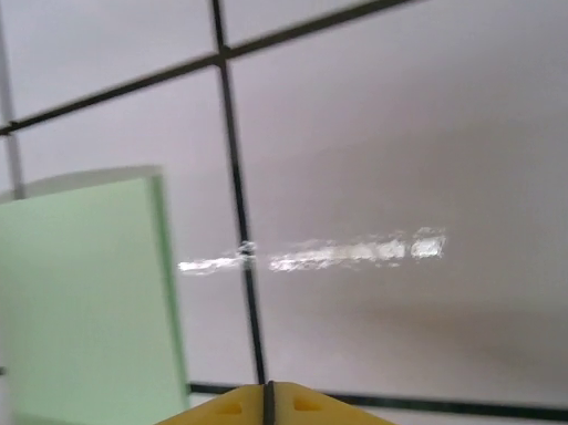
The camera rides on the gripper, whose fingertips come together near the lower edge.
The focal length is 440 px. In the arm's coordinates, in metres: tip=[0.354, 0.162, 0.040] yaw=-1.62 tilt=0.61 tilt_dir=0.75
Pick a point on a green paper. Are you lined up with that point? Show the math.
Green paper: pixel (79, 258)
Going straight down, the gripper lands at: (321, 364)
Error right in the picture: about -0.093 m
Error up in the picture: about 0.028 m
Picture right, in the arm's axes = (cos(yaw), sin(yaw)) = (cos(-1.62), sin(-1.62)) = (-0.049, -0.999)
Picture up, in the arm's axes = (-sin(yaw), cos(yaw)) = (0.999, -0.049)
Move = error right * picture right + error up * picture up = -0.093 * (-0.049, -0.999) + 0.028 * (0.999, -0.049) = (0.033, 0.092) m
Target = tip + move = (0.354, 0.162) + (0.033, 0.092) = (0.387, 0.254) m
Length of the move = sqrt(0.033^2 + 0.092^2) = 0.098 m
Lined up (within 0.02 m)? 0.098 >= 0.02, so no
